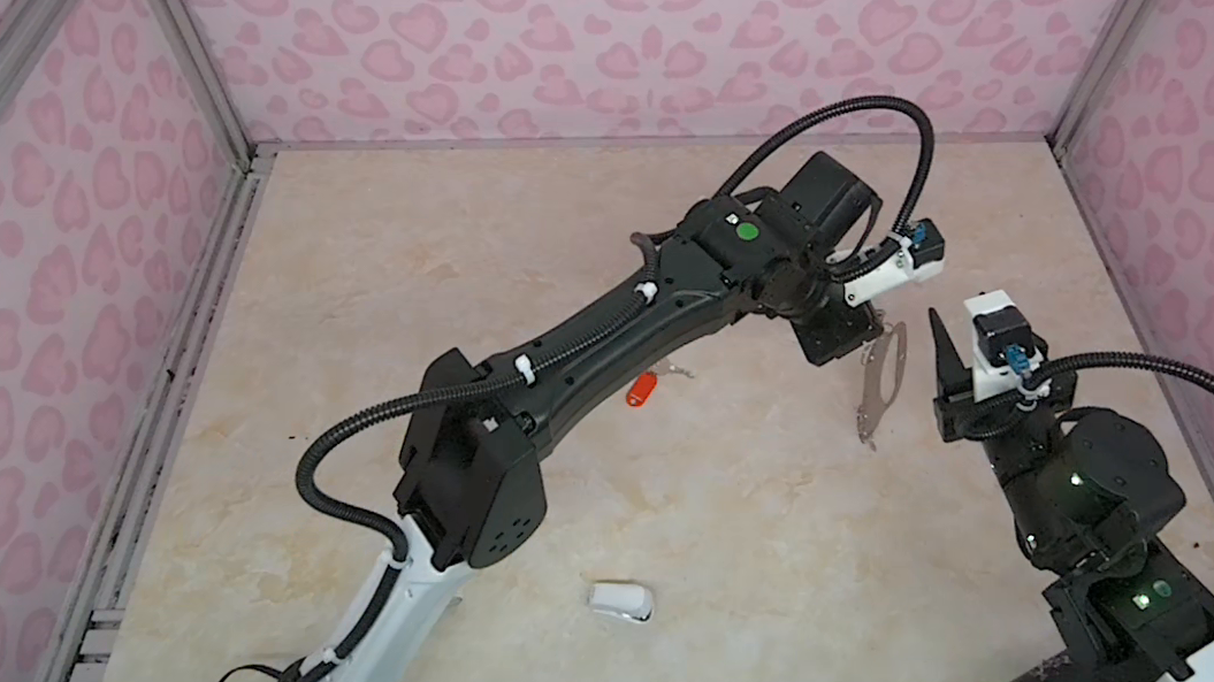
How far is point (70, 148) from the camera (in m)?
0.904
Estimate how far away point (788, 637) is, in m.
0.816
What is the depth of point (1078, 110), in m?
1.193
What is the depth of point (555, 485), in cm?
91.5
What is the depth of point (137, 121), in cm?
102.2
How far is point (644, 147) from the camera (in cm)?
121.6
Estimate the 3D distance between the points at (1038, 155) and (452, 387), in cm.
100.2
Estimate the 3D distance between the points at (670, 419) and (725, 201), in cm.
40.8
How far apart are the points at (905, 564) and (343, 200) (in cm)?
82.4
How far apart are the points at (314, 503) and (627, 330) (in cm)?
21.4
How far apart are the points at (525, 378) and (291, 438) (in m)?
0.525
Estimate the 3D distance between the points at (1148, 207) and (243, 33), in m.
1.180
